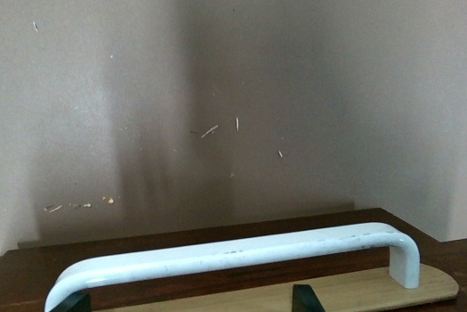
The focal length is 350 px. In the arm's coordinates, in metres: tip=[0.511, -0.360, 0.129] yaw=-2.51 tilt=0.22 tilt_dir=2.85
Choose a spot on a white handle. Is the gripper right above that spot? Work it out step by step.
White handle: at (235, 253)
Spot straight below the gripper: (176, 194)
Error right in the image ~ 0.020 m
Error up in the image ~ 0.026 m (measured in the arm's xy plane; from this camera angle, the point appears below the landing spot)
Image right, in the arm's axes = (cos(yaw), sin(yaw)) = (cos(-2.51), sin(-2.51)) = (-0.807, -0.590)
Image up, in the arm's axes = (-sin(yaw), cos(yaw)) = (0.590, -0.807)
Move = error right * image right + error up * image up = 0.020 * (-0.807, -0.590) + 0.026 * (0.590, -0.807) = (-0.001, -0.033) m
New position = tip + move = (0.511, -0.360) + (-0.001, -0.033) = (0.510, -0.393) m
Distance to move = sqrt((-0.001)**2 + (-0.033)**2) = 0.033 m
Lined up (within 0.02 m)? 0.033 >= 0.02, so no
